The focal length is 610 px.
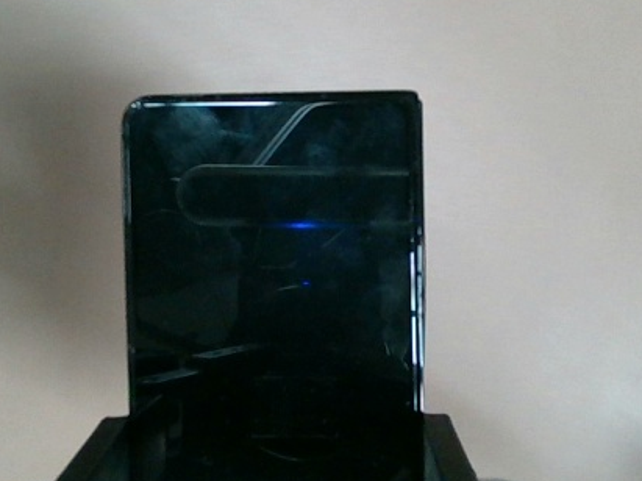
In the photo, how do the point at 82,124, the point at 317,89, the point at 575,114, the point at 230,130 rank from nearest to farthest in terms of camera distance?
the point at 230,130, the point at 82,124, the point at 317,89, the point at 575,114

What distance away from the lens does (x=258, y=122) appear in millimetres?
137

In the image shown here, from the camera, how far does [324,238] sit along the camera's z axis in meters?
0.14

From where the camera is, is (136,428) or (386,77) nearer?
(136,428)

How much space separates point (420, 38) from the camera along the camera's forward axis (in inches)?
12.67

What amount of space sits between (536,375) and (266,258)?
1.063 ft

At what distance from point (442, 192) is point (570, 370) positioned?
16.8cm

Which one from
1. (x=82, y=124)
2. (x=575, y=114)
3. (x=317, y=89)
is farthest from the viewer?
(x=575, y=114)

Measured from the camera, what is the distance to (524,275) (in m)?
0.38

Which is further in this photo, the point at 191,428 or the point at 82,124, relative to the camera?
the point at 82,124

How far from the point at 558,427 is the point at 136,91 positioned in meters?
0.35

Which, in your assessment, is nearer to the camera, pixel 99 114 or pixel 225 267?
pixel 225 267

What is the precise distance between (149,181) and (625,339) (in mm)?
390

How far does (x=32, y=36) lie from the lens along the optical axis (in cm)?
26.8

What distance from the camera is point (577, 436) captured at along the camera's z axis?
0.44 meters

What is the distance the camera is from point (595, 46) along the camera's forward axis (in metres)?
0.35

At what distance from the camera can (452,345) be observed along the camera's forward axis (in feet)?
1.25

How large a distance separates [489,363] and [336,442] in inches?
10.84

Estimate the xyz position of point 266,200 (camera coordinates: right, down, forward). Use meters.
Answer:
(-0.013, -0.009, 0.138)

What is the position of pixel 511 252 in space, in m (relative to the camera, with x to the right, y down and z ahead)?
(0.118, 0.007, 0.377)

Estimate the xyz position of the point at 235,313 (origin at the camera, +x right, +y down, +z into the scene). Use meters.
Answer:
(-0.020, 0.017, 0.141)

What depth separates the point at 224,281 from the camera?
14.1 centimetres

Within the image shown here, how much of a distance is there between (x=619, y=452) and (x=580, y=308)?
0.13 meters
